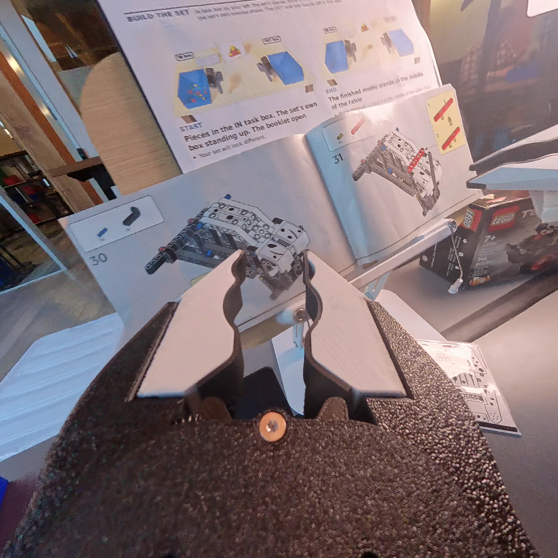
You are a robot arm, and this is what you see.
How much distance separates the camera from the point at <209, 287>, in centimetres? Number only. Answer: 10.3
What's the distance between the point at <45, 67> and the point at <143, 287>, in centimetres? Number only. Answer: 367.0
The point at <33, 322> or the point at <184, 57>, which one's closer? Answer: point at <184, 57>
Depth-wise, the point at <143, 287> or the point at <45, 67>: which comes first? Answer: point at <143, 287>
